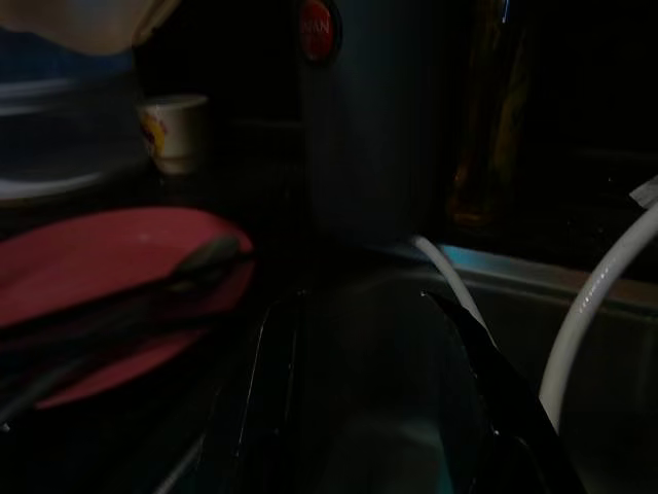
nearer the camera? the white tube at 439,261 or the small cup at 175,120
The white tube
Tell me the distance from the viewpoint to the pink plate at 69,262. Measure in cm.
32.5 centimetres
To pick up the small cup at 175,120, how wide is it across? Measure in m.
0.072 metres
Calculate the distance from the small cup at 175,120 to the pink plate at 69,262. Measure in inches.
8.3 inches
